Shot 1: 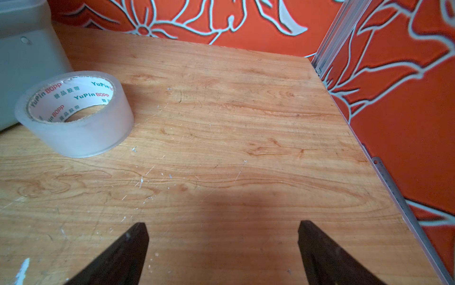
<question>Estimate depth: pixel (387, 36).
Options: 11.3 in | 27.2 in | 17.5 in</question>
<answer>11.3 in</answer>
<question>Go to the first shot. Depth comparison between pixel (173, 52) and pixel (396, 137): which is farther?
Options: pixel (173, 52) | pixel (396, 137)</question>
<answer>pixel (173, 52)</answer>
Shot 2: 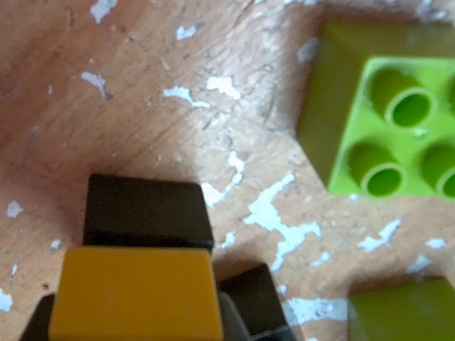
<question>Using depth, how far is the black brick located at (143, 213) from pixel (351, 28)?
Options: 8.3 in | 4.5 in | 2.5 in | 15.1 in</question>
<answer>2.5 in</answer>
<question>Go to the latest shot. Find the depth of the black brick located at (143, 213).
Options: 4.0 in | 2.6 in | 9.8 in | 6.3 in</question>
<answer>4.0 in</answer>
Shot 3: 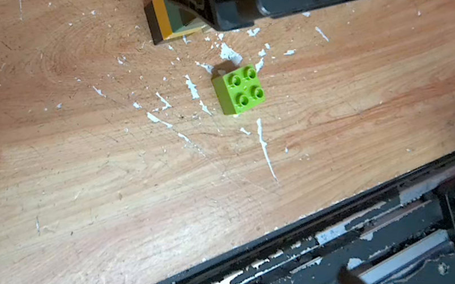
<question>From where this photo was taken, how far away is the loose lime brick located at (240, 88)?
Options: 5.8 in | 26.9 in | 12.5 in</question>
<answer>12.5 in</answer>
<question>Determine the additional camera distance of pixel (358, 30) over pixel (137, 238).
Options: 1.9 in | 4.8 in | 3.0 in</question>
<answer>4.8 in</answer>
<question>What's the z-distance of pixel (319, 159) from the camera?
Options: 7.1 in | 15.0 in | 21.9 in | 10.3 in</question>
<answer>15.0 in</answer>
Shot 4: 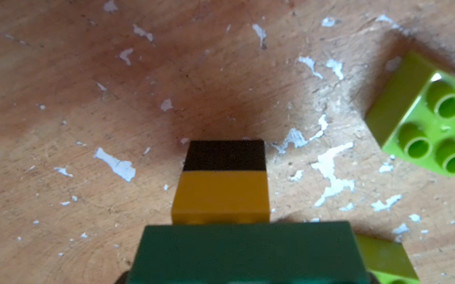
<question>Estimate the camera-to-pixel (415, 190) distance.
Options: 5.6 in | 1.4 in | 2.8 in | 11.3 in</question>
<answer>5.6 in</answer>
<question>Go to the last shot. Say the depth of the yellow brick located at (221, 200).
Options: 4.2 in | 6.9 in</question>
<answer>4.2 in</answer>
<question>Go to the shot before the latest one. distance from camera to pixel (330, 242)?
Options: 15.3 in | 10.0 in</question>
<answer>15.3 in</answer>
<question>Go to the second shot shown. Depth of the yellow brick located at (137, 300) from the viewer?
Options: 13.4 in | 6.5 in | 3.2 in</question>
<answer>3.2 in</answer>
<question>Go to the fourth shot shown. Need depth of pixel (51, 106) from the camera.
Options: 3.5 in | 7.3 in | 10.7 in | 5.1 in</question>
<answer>5.1 in</answer>
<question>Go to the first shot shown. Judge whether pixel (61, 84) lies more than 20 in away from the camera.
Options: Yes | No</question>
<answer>No</answer>
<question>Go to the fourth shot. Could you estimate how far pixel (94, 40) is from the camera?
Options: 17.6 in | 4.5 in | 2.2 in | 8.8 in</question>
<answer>4.5 in</answer>
